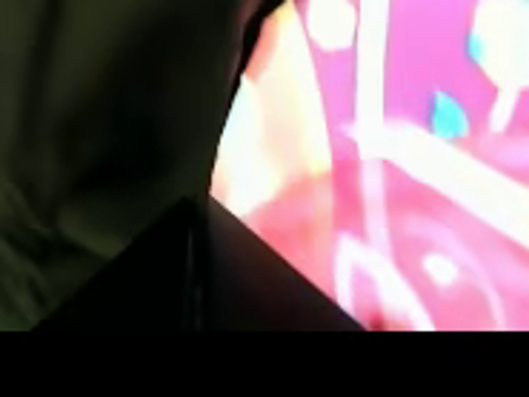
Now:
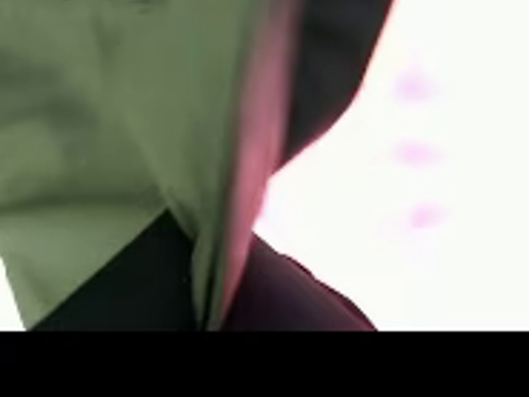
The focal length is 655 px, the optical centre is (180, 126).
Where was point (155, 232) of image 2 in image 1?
on the gripper
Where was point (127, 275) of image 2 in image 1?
on the gripper
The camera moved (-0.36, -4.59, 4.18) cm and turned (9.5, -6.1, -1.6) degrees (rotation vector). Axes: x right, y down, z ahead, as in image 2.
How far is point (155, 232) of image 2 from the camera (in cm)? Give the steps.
Same point in image 1: it moves with the camera, so can't triangulate
Depth ≈ 16.4 cm
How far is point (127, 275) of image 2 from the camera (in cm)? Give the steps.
Same point in image 1: it moves with the camera, so can't triangulate
Depth ≈ 14.0 cm
